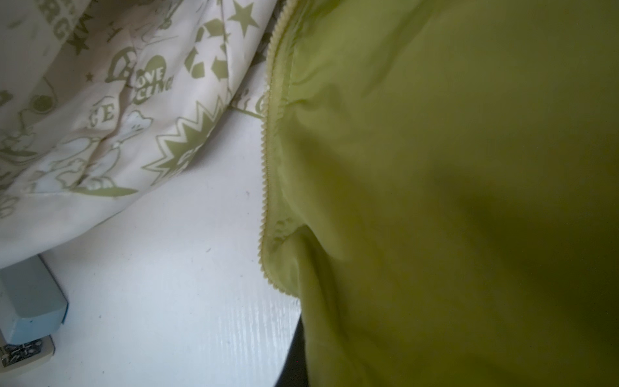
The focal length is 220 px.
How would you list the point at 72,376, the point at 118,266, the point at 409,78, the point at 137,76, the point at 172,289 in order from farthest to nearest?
1. the point at 72,376
2. the point at 118,266
3. the point at 172,289
4. the point at 137,76
5. the point at 409,78

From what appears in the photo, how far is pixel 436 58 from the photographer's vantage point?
0.089m

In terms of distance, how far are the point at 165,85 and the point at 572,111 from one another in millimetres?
190

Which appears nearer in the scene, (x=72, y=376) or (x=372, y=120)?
(x=372, y=120)

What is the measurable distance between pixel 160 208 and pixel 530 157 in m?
0.225

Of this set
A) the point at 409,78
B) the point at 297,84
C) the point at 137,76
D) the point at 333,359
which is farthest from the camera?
the point at 137,76

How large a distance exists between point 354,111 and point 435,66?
0.037m

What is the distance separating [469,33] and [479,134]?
1.50 inches

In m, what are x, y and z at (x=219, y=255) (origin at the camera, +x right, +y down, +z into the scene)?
(-0.060, 0.039, 0.150)

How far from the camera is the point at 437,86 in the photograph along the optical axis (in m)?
0.090

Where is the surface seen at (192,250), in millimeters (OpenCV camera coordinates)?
(-84, 39, 161)

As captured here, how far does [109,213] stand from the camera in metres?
0.138

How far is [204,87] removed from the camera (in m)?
0.114

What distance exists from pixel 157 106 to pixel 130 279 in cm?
14.7

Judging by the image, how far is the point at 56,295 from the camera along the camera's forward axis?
238mm

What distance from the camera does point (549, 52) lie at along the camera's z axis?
2.98 inches

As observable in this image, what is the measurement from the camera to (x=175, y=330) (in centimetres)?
16.6

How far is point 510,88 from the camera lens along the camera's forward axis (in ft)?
0.264

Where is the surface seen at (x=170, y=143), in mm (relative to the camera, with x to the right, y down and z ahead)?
(-74, -25, 118)

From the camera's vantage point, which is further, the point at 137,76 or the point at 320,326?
the point at 137,76

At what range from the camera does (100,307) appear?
21.0cm

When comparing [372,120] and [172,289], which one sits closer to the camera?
[372,120]
